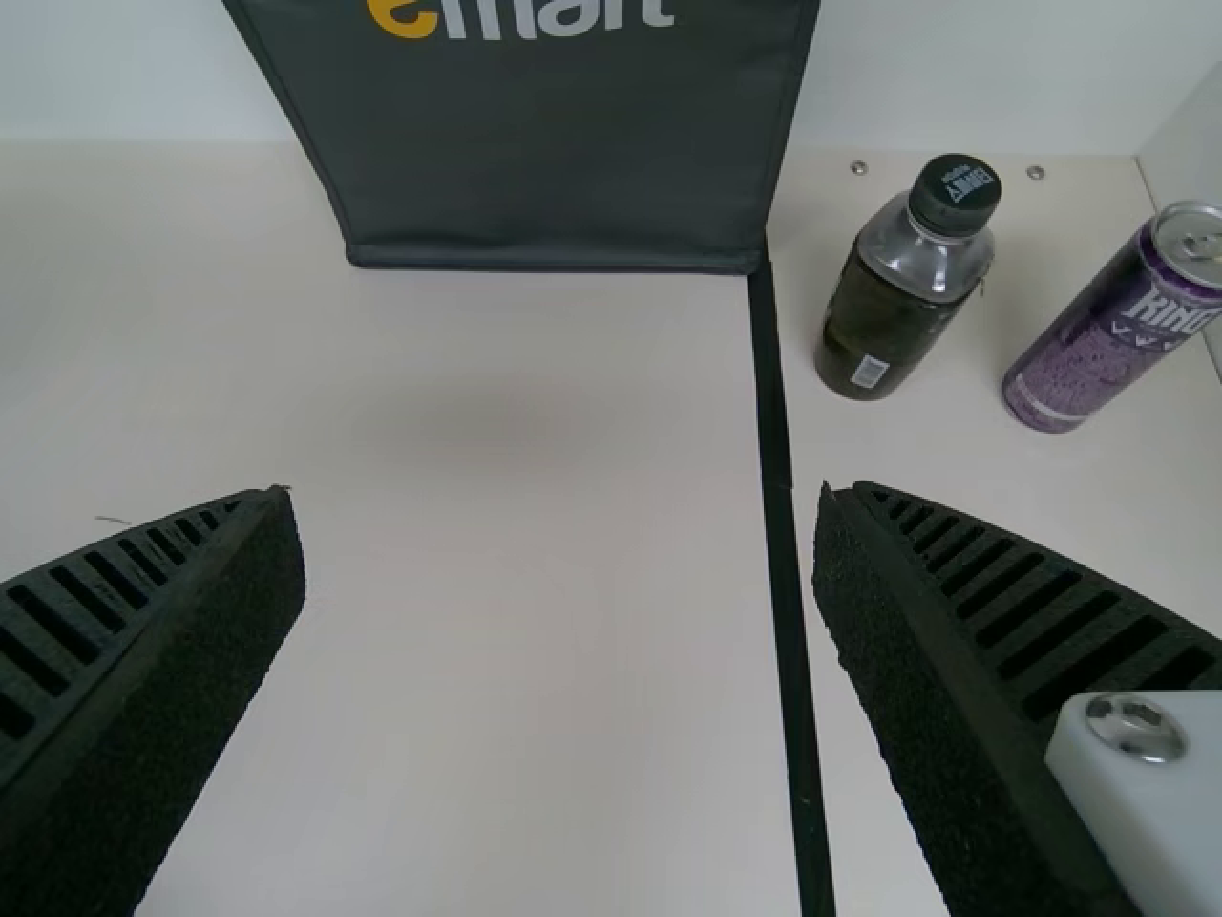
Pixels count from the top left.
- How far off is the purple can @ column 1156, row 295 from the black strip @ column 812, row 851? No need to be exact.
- about 0.33 metres
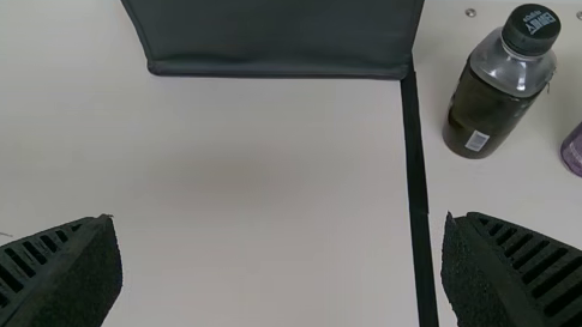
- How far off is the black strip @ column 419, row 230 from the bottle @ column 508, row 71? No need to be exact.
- about 0.17 metres
